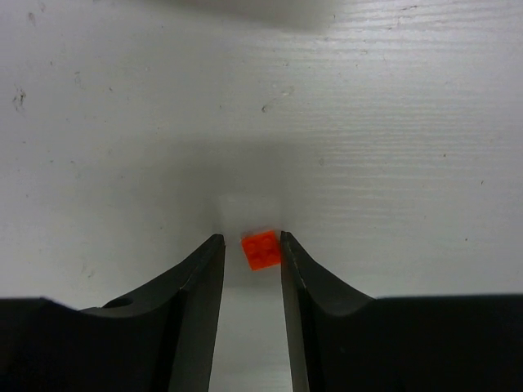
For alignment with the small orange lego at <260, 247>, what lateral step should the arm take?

right 0.004 m

